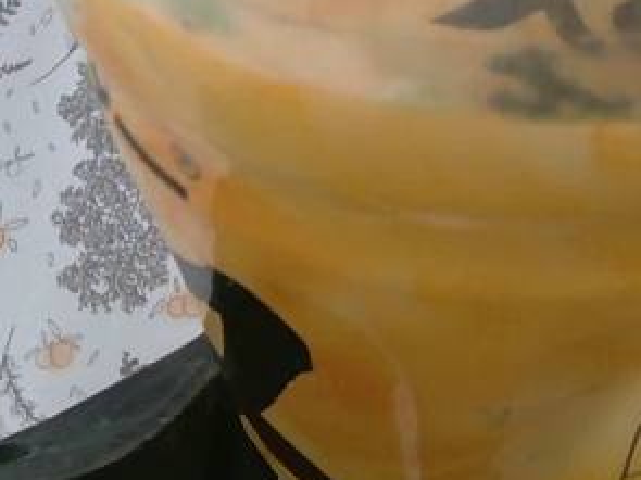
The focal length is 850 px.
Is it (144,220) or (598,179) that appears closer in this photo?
(598,179)

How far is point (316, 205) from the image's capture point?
61 mm

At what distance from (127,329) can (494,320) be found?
327 mm

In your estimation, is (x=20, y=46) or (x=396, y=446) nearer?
(x=396, y=446)

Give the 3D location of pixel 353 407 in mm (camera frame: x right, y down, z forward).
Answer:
(3, 14, 75)

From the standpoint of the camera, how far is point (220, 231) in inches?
2.63

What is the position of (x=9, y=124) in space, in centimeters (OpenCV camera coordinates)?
(-13.7, -5.2, 40.6)

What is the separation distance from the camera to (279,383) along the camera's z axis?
78 millimetres

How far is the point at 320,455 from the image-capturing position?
0.084 meters

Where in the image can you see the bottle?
(513, 103)

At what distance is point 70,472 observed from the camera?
7.0 centimetres

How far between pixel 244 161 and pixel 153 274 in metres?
0.321

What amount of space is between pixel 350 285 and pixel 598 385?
2.3cm

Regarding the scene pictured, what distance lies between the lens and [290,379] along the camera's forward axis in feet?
0.251

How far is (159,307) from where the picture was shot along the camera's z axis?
373 millimetres

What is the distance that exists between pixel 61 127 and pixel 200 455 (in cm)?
33.2

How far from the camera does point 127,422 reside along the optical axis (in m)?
0.086
